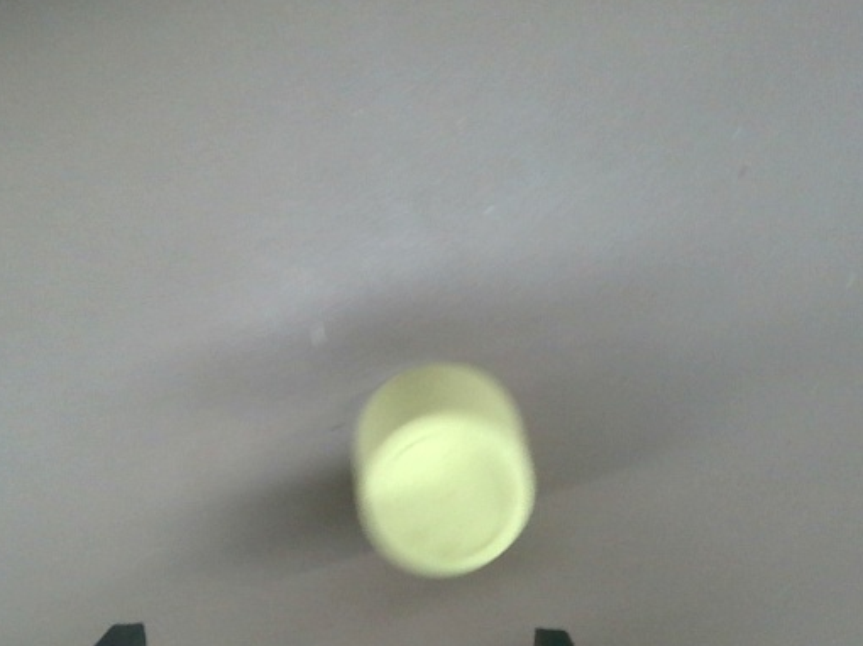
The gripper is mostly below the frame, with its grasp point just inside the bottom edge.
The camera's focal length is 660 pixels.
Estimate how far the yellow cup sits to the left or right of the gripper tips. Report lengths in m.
0.029 m right
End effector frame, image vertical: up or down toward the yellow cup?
up
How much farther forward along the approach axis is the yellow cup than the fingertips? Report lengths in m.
0.056 m
